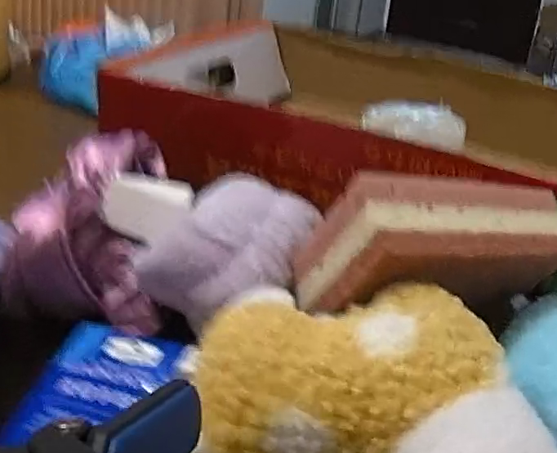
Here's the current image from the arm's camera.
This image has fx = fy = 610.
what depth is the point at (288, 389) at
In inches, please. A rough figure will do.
6
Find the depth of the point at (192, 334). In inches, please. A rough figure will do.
9
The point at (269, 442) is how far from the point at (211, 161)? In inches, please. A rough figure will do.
8
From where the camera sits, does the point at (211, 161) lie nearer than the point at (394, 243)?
No
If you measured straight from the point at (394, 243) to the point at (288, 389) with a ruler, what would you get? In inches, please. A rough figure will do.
2
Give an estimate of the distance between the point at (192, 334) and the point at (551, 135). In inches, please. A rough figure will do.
14
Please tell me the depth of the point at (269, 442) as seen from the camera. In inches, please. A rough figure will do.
6
